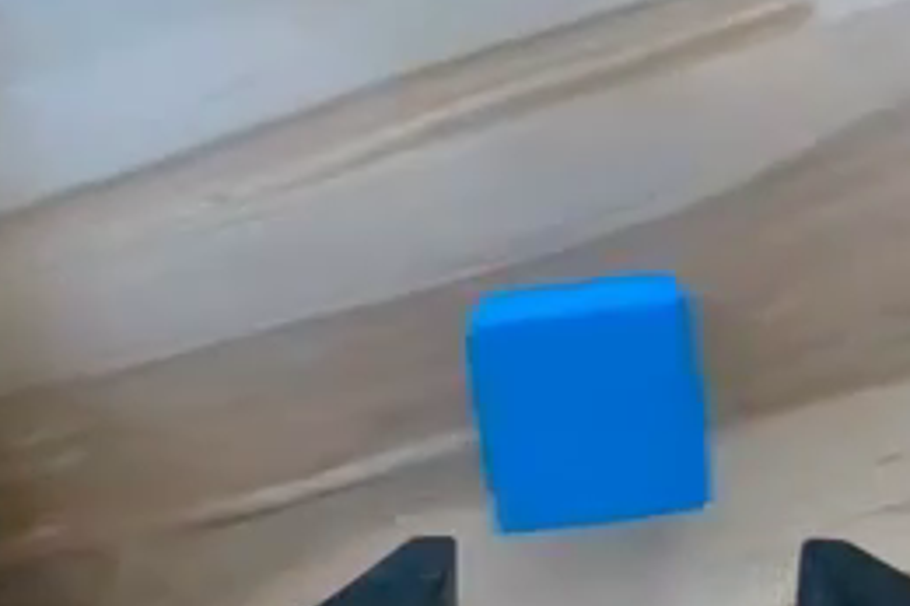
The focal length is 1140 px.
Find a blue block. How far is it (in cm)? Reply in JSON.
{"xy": [579, 348], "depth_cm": 15.1}
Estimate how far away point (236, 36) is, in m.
0.172
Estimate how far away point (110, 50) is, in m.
0.173
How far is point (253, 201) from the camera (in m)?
0.177
